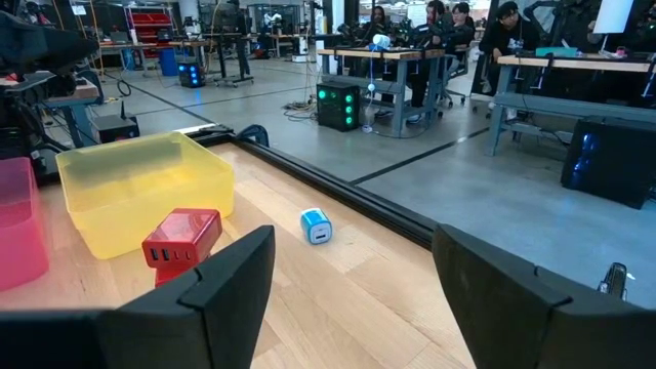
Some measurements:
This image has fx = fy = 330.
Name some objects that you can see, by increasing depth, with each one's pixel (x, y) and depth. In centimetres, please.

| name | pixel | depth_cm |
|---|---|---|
| red usb charger | [185, 238] | 26.8 |
| blue usb charger | [317, 228] | 38.4 |
| yellow plastic bin | [116, 194] | 52.9 |
| black computer tower | [613, 159] | 205.5 |
| black computer tower | [338, 104] | 343.2 |
| office chair | [453, 63] | 369.7 |
| office chair | [458, 68] | 400.0 |
| blue trash bin | [129, 60] | 501.5 |
| black computer tower | [191, 75] | 514.8 |
| blue trash bin | [166, 57] | 518.0 |

